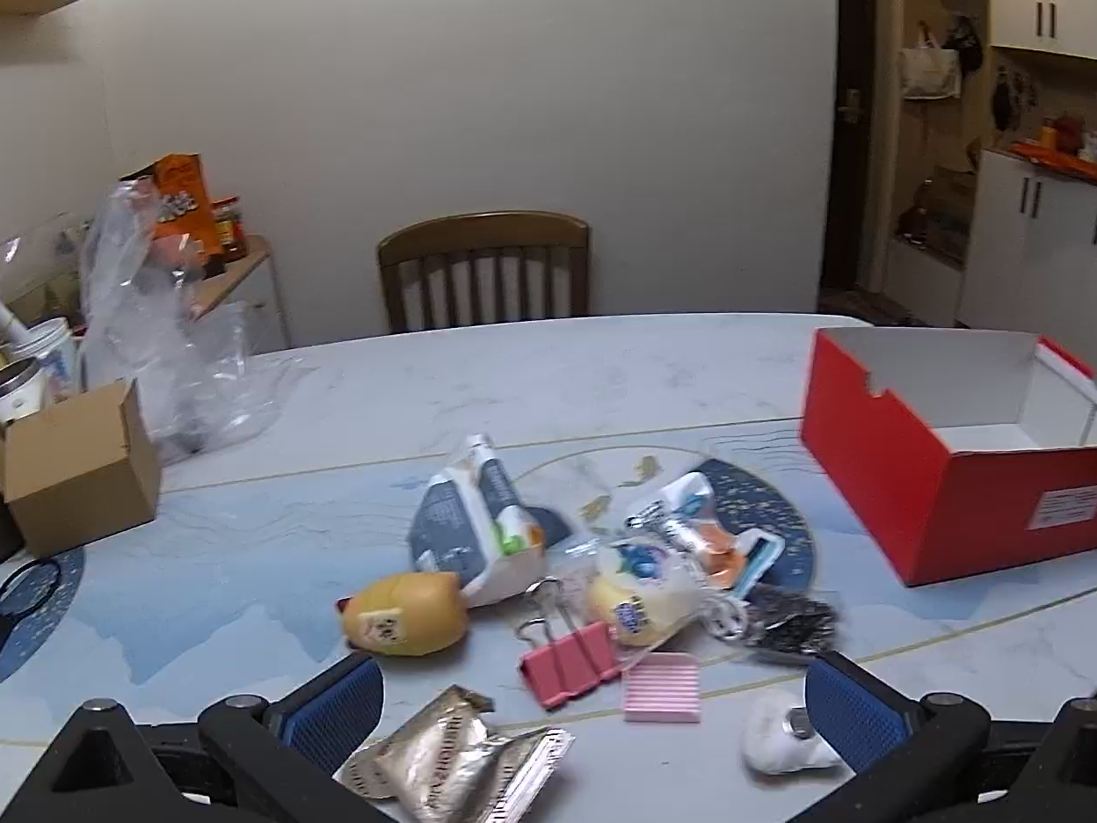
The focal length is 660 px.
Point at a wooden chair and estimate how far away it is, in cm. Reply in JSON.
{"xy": [484, 268], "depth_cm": 137.7}
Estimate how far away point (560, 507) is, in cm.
50.5
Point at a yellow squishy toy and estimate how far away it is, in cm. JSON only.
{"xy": [405, 617], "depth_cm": 35.3}
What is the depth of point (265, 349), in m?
1.216
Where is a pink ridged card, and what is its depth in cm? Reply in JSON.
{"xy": [662, 688], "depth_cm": 35.8}
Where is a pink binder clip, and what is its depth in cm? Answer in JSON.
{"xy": [570, 659], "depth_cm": 35.8}
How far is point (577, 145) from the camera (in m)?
1.260
